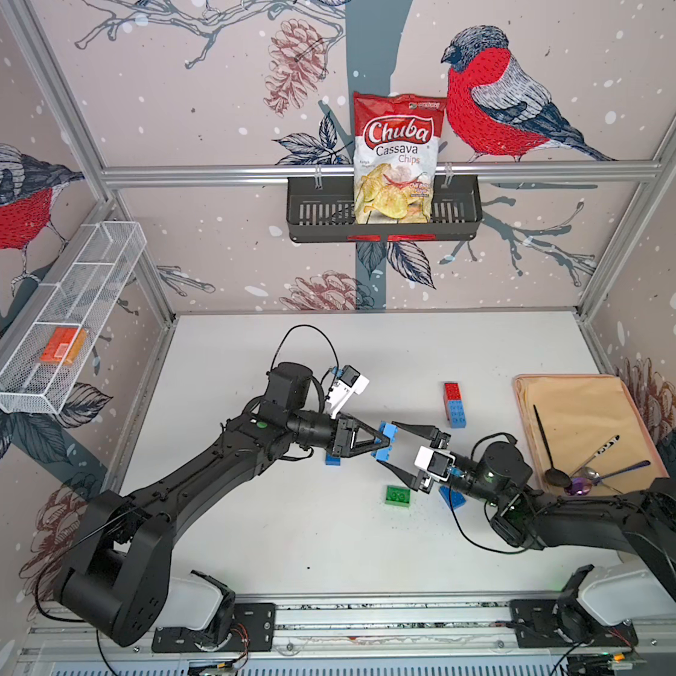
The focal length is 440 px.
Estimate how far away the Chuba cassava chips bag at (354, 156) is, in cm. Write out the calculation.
Edges: (354, 221), (355, 90)
Actual size ≈ 24.8 cm
Size in pixels = √((355 − 354)² + (221 − 90)²) = 131 px
Depth = focal length × actual size / size in pixels = 440 × 24.8 / 131 = 83.3 cm
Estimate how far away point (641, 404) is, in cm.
105.1
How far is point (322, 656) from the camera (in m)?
0.72
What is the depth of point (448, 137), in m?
0.93
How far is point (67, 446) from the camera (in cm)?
86.1
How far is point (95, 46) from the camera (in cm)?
78.3
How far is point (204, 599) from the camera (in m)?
0.61
